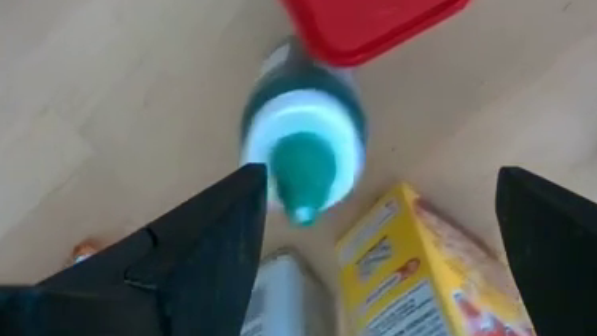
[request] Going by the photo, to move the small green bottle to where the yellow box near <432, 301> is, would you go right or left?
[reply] right
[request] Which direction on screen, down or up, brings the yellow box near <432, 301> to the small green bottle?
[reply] up
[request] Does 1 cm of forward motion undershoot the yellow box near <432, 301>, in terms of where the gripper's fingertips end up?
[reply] yes
